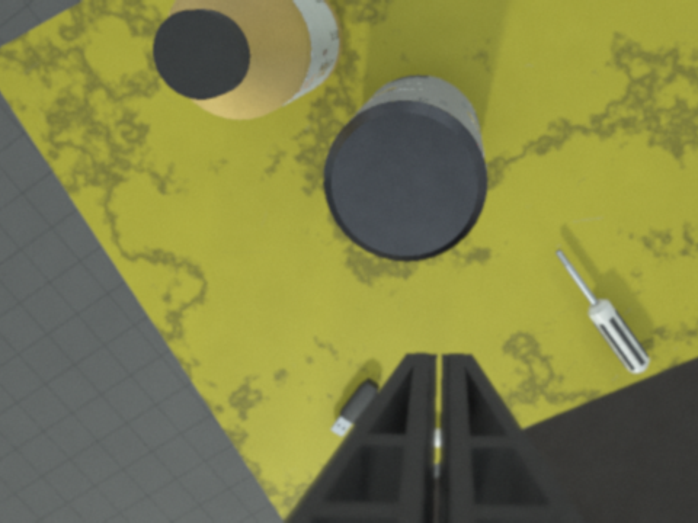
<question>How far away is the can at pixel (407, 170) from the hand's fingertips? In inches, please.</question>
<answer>7.2 in</answer>
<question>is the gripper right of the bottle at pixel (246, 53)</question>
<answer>yes</answer>
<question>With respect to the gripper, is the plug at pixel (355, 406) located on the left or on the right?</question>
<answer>left</answer>
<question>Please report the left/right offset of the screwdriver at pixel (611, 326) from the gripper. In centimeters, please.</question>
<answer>right by 9.6 cm</answer>
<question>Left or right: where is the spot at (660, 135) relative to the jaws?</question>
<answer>right</answer>
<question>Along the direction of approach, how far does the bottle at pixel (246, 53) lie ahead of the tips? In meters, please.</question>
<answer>0.163 m</answer>
